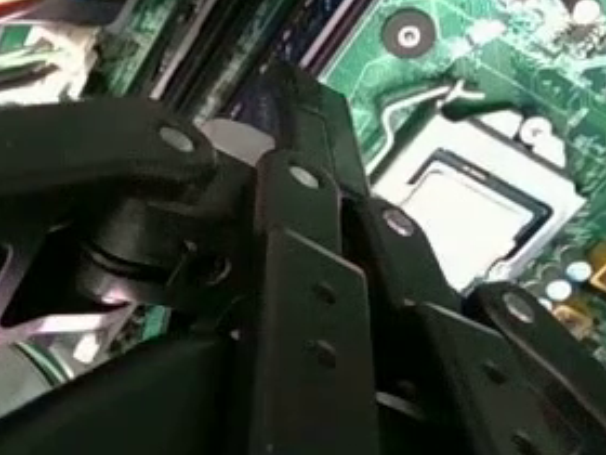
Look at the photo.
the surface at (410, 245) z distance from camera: 13.2 centimeters.
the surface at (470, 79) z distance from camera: 19.9 centimeters.
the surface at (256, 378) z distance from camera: 7.9 centimeters.
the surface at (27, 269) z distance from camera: 10.4 centimeters.
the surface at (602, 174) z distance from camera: 21.5 centimeters.
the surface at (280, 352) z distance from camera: 8.3 centimeters.
